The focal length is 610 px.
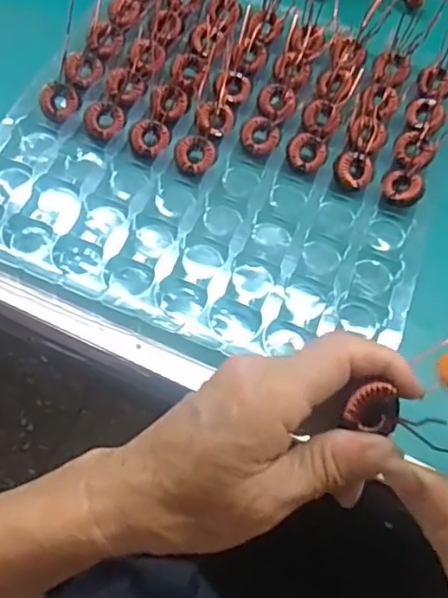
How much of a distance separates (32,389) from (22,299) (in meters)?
0.750

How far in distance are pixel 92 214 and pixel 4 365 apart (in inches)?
30.20

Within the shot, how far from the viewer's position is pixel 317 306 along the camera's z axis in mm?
372

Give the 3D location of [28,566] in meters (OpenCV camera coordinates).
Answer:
(-0.082, 0.111, 0.260)

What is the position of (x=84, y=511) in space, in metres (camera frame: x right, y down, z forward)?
(-0.057, 0.087, 0.255)

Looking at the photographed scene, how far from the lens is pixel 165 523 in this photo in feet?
0.799

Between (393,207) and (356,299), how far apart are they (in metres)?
0.075

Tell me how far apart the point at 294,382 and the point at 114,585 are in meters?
0.267

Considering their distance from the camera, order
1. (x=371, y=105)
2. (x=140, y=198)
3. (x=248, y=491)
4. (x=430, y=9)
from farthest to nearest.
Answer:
1. (x=430, y=9)
2. (x=371, y=105)
3. (x=140, y=198)
4. (x=248, y=491)

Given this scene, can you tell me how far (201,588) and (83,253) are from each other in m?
0.232

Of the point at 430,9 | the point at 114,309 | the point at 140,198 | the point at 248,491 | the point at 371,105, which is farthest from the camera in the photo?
the point at 430,9

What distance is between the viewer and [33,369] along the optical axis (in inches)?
42.49

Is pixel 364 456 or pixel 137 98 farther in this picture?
pixel 137 98

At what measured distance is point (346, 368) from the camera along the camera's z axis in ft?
0.792

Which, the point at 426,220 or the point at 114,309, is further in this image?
the point at 426,220

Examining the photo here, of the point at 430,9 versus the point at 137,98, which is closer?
the point at 137,98

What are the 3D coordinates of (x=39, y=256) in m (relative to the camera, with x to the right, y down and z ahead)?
(-0.113, -0.026, 0.368)

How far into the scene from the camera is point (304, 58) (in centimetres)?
44.7

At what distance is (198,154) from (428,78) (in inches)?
7.39

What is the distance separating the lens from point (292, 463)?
0.242 metres

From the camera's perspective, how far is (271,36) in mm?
451

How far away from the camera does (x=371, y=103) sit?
43.1 cm

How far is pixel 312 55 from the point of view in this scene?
1.470 feet
